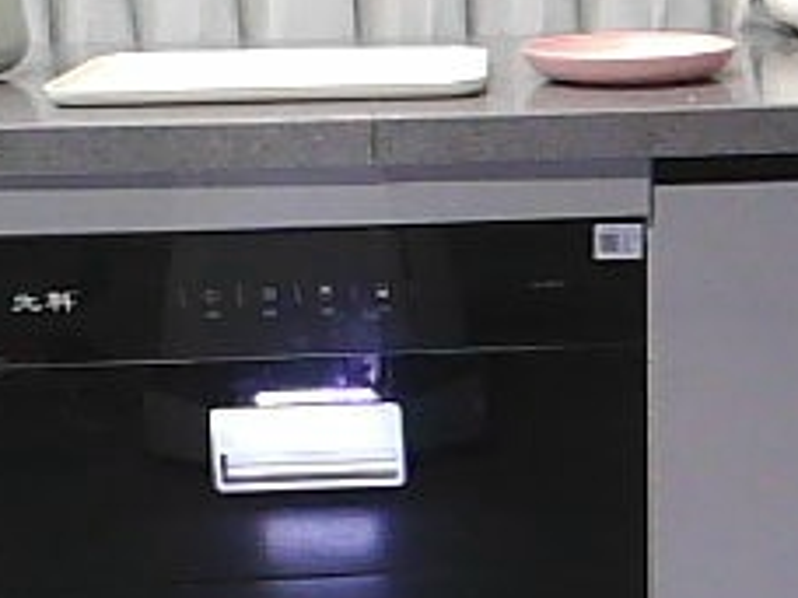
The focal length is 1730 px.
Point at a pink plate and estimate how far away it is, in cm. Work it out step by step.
Position in the image: (596, 57)
Edge pixels: (526, 59), (729, 59)
Size in the image = 729 - 526 = 203 px
Real size ~ 18.0 cm
Depth = focal length * real size / size in the image = 1730 * 18.0 / 203 = 153.4 cm
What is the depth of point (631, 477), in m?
1.519
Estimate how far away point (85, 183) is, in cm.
139.8
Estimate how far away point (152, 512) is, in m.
1.503
